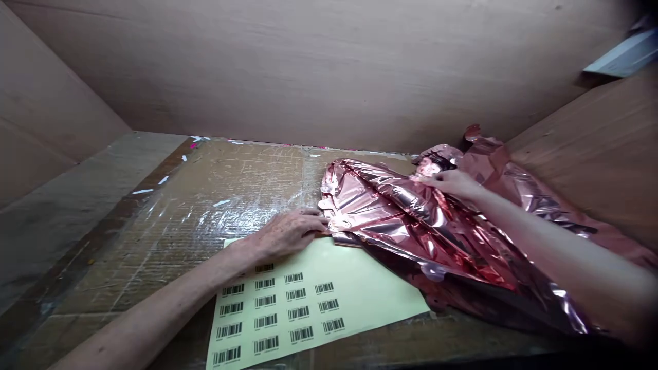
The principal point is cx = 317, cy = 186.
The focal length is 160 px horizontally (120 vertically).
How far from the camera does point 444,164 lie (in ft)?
1.586

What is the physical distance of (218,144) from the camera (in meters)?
0.468

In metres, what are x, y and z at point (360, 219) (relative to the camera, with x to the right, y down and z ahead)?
(0.089, 0.091, 0.336)

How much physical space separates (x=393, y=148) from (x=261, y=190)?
49.6cm

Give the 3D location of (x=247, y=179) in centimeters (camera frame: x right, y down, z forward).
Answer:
(-16.9, -2.2, 39.1)

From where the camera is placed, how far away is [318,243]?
29.7cm

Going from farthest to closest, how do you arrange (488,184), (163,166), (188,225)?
(488,184) → (163,166) → (188,225)

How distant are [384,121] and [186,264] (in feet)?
2.125

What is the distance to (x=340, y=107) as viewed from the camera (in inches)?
18.37

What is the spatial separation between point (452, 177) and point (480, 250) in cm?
18.1

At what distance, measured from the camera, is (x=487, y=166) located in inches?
18.47

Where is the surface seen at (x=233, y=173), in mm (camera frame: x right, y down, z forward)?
(-207, -41, 397)

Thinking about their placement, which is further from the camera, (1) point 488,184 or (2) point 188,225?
(1) point 488,184

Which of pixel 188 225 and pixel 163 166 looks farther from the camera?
pixel 163 166

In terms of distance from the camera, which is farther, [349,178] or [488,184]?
[488,184]

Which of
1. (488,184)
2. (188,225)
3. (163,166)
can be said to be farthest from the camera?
(488,184)

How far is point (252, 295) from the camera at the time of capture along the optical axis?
0.232 metres

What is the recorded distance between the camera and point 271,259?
0.222 m

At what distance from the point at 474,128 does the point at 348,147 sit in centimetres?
38.2

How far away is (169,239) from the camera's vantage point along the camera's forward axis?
0.271m

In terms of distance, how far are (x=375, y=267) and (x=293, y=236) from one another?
169 millimetres

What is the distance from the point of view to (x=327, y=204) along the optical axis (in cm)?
35.3

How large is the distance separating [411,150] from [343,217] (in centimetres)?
46.1
